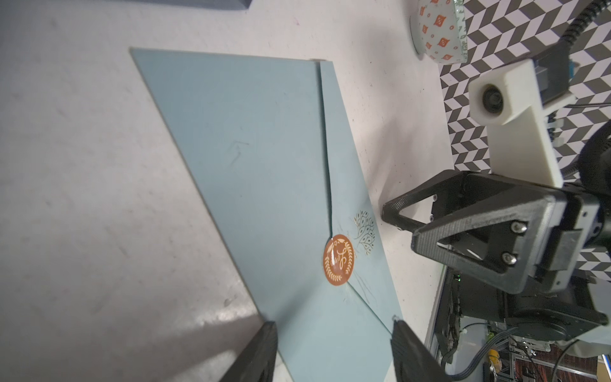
| TCP to the round seal along tool axis | 5.1 cm |
| claw tip to the envelope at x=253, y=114 distance | 9.7 cm |
| the round seal offset from gripper (L/R) | right: 0.9 cm |
